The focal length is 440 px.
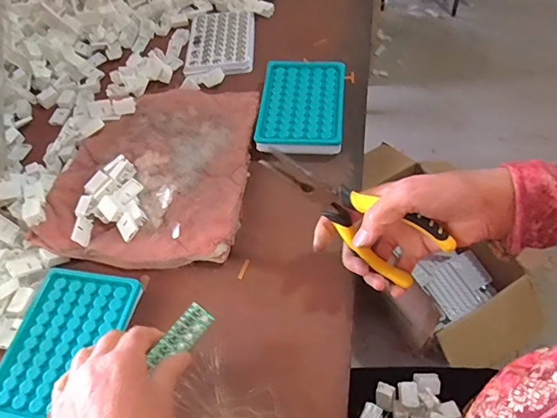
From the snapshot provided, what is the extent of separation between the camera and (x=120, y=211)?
447 mm

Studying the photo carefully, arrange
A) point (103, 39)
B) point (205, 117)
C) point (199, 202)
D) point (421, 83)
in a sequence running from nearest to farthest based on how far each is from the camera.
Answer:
1. point (199, 202)
2. point (205, 117)
3. point (103, 39)
4. point (421, 83)

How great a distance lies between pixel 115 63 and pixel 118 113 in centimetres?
13.0

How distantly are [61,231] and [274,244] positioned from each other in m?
0.215

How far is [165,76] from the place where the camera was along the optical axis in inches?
23.06

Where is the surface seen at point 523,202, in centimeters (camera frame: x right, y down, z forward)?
(17.5, -0.4, 31.4)

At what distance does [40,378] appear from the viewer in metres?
0.371

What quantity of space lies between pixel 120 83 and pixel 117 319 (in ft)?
1.114

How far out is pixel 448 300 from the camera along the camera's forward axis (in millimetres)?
1062

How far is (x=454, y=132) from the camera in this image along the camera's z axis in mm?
1412

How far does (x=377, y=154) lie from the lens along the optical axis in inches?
47.02

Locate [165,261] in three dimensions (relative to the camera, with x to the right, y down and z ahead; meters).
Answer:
(-0.108, 0.050, 0.422)

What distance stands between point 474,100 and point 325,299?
1.273 meters

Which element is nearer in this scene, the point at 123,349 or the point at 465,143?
the point at 123,349

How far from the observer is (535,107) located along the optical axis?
1.413 meters

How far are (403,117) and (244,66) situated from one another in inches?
38.96

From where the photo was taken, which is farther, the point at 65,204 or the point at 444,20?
the point at 444,20

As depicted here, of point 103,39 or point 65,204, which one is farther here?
point 103,39

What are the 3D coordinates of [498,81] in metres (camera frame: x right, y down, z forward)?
(0.753, -0.437, 1.504)

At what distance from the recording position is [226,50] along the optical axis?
60.8 cm

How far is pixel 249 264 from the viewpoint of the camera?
16.89 inches

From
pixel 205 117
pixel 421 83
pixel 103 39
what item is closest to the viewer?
pixel 205 117

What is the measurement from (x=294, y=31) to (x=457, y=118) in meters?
0.958
